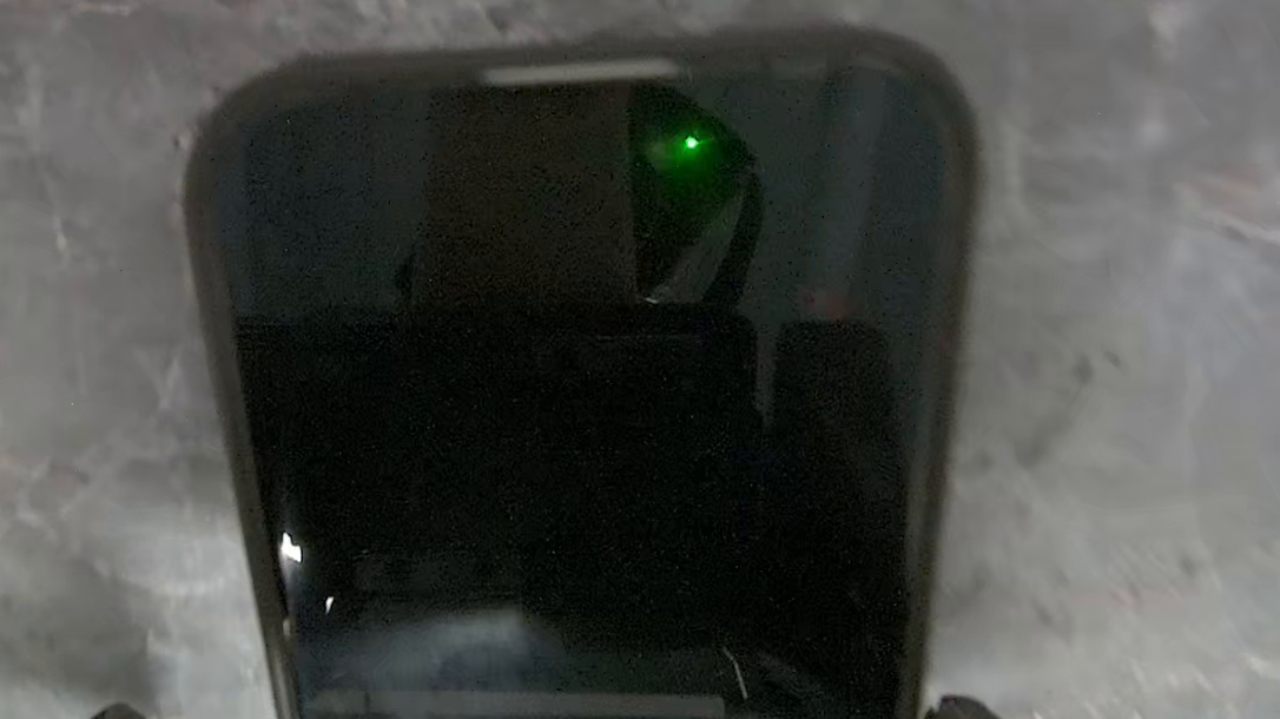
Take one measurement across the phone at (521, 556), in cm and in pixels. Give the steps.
Real size ≈ 8.3 cm
Edge pixels: (252, 573), (935, 532)
Size in the image = sqrt((935 - 252)^2 + (573 - 532)^2) = 684 px
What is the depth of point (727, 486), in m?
0.09
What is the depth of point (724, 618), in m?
0.10
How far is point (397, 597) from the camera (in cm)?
9.6
